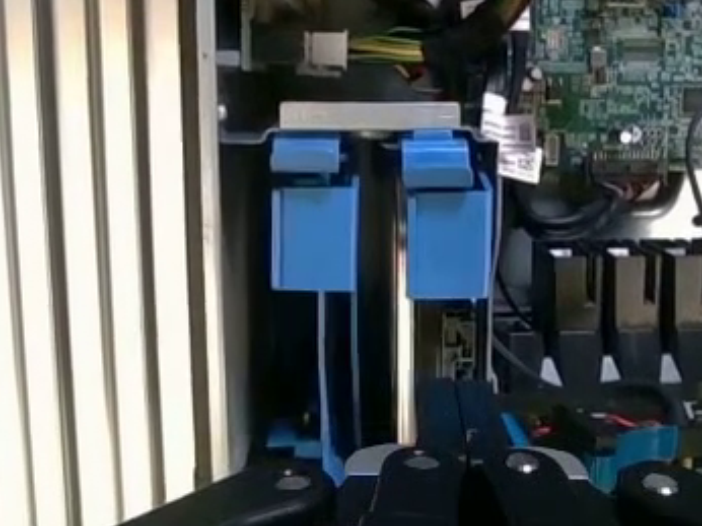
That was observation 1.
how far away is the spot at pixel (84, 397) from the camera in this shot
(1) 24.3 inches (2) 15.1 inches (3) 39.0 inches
2
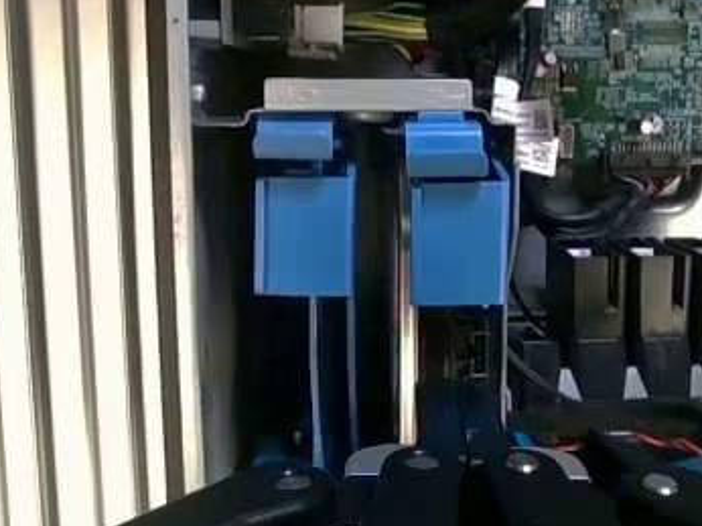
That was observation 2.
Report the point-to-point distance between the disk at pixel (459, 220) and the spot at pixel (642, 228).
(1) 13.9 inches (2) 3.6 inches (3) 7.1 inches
3
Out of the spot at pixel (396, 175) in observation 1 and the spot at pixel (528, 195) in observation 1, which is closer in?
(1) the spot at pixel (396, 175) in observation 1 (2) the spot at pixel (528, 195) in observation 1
1
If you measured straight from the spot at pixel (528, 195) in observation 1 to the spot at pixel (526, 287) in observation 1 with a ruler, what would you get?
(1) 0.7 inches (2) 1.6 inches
2
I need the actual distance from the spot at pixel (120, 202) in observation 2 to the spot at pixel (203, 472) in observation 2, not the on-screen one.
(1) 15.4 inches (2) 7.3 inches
2
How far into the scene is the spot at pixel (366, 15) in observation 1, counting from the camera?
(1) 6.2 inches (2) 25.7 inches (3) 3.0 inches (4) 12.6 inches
4
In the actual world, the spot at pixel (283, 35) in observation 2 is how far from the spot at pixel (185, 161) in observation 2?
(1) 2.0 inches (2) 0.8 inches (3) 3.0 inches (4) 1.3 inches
1
